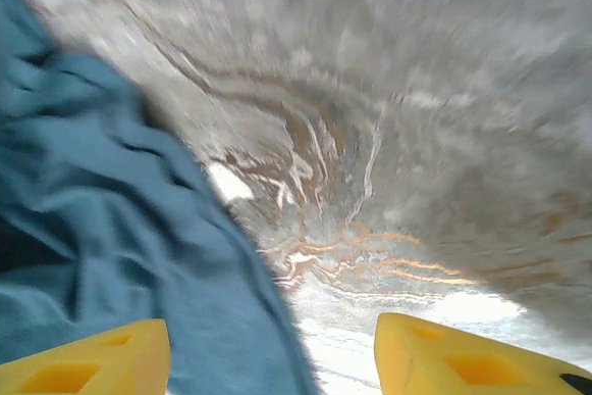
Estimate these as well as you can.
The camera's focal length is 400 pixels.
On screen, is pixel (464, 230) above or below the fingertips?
In the frame, pixel (464, 230) is above the fingertips.
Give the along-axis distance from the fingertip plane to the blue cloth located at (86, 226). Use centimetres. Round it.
10 centimetres from the fingertips.
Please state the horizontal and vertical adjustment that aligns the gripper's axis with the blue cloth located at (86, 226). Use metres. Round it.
The gripper should go 0.09 metres left and 0.03 metres down.
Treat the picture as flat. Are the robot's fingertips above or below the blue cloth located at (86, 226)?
In the picture, the robot's fingertips are below the blue cloth located at (86, 226).
